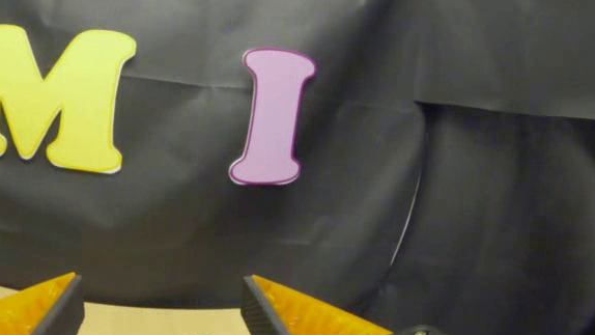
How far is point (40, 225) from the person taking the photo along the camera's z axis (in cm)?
51.1

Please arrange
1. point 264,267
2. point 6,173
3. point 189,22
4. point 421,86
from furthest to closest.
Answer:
point 421,86
point 264,267
point 189,22
point 6,173

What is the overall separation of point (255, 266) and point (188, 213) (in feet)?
0.750

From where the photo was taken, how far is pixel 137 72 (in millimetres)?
577

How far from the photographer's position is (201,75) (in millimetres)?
637

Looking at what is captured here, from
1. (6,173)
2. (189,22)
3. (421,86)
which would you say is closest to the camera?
(6,173)

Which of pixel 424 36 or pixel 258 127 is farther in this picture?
pixel 424 36

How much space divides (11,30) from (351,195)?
89.3 centimetres

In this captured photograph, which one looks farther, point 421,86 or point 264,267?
point 421,86

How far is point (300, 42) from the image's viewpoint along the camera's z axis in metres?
0.705

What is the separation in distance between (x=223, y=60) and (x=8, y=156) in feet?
1.667

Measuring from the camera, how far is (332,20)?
28.43 inches

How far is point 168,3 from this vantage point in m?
0.590

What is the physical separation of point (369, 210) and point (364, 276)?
8.96 inches

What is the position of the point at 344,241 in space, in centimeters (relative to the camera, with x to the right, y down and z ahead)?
(13.3, 21.2, 84.4)

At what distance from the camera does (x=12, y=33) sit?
0.433 metres

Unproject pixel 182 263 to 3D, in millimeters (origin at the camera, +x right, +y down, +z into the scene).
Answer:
(-236, 248, 681)

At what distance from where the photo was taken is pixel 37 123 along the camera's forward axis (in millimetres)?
488

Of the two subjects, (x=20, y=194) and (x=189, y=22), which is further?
(x=189, y=22)

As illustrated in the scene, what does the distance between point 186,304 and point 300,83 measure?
0.635 metres

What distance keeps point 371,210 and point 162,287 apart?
55.2 cm

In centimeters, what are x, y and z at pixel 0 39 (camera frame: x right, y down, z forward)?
(-57.6, -29.5, 42.0)

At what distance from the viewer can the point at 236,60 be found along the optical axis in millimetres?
661
